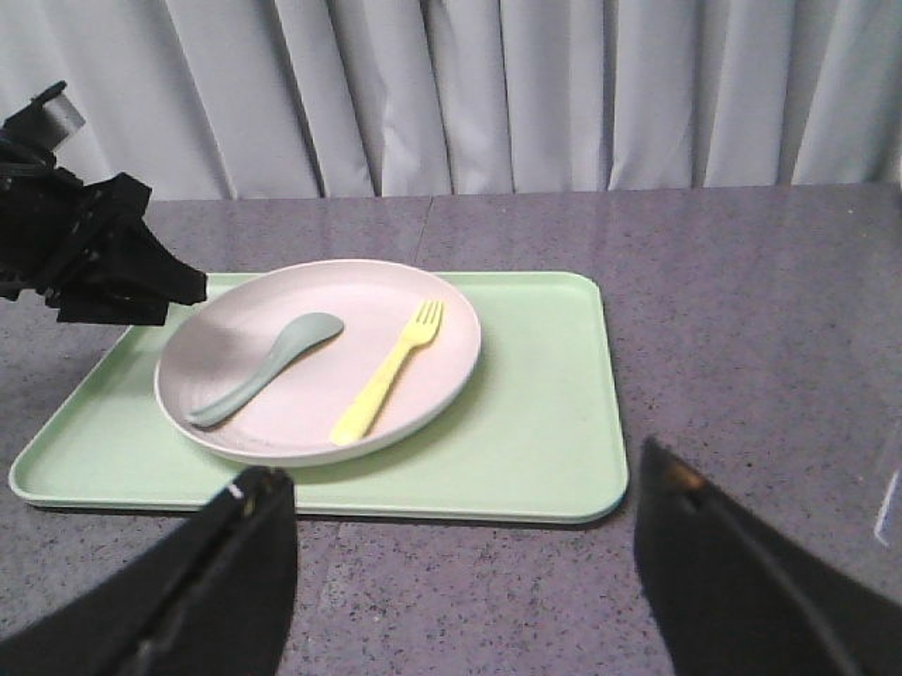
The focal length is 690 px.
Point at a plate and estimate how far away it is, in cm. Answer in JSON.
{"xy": [283, 428], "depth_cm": 45.8}
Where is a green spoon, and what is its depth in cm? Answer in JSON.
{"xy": [305, 331], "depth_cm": 52.4}
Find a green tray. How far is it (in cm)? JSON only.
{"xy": [524, 447], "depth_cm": 43.3}
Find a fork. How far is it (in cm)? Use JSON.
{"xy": [420, 330], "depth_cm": 53.1}
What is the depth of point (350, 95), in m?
0.747
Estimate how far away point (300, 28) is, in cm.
69.5
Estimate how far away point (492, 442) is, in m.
0.437
